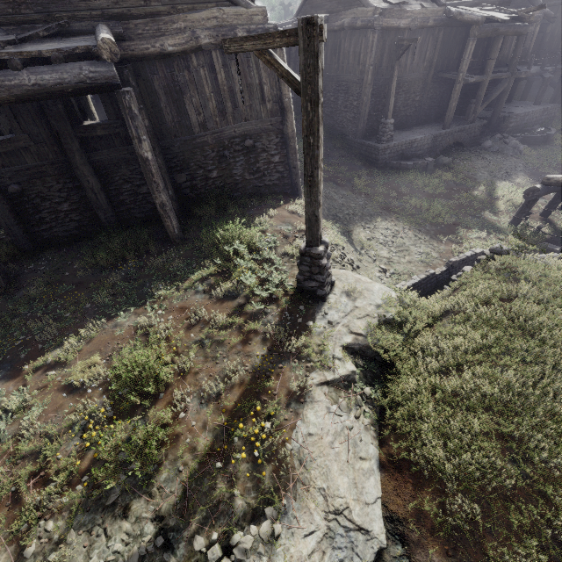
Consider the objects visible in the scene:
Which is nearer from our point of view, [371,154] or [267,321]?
[267,321]

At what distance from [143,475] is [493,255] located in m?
8.61

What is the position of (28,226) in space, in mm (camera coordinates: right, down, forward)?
(-8093, -1759, 9008)

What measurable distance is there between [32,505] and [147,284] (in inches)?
182

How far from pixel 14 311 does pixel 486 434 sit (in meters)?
9.79

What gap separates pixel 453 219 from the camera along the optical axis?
13328mm

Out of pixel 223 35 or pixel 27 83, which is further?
pixel 223 35

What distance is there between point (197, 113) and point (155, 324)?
700 cm

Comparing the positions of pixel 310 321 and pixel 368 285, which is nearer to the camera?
pixel 310 321

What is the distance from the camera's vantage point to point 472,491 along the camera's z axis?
11.5 feet

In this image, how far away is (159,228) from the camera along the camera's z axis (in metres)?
9.71

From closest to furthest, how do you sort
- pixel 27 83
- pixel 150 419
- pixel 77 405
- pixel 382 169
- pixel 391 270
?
pixel 150 419 < pixel 77 405 < pixel 27 83 < pixel 391 270 < pixel 382 169

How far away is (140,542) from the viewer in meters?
3.39

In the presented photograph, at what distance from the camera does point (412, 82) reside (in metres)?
17.5

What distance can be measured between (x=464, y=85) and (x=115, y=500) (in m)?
27.2

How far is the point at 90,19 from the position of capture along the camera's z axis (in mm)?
7227

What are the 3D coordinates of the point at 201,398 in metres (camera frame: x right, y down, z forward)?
(-1.34, 1.98, 4.75)

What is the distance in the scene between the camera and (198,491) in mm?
3725

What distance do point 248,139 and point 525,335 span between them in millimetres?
9561

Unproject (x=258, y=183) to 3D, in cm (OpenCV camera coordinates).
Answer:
(-88, -381, 1103)

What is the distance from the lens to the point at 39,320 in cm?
658

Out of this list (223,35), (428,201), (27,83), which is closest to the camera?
(27,83)

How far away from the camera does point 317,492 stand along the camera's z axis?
12.3 ft
